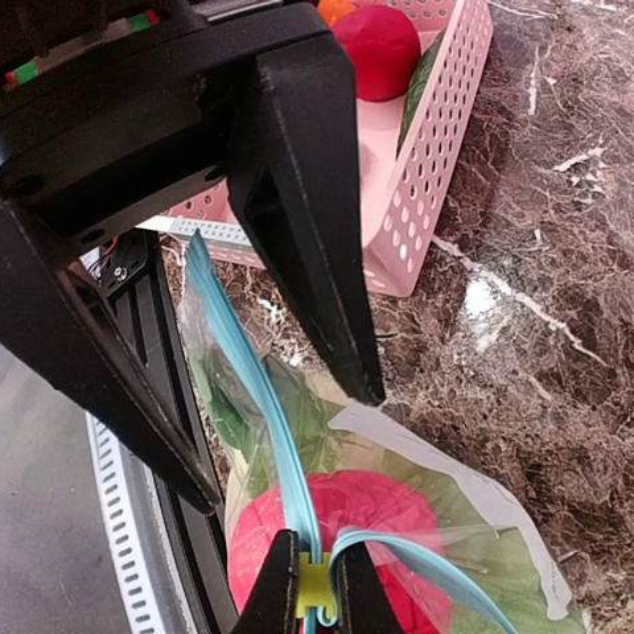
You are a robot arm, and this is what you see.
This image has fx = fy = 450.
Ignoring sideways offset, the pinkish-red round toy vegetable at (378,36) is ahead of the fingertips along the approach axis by eleven inches.
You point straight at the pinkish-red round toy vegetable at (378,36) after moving two inches to the right and six inches up.
